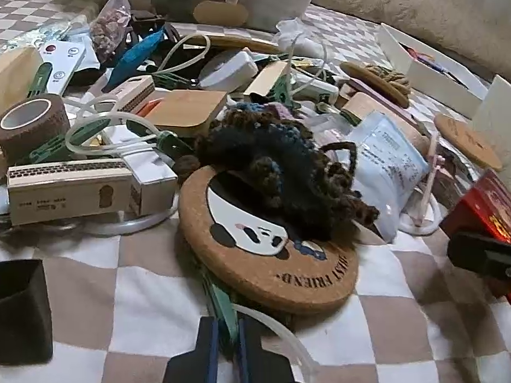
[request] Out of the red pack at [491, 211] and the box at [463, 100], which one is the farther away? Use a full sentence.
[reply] Of the red pack at [491, 211] and the box at [463, 100], the more remote from the camera is the box.
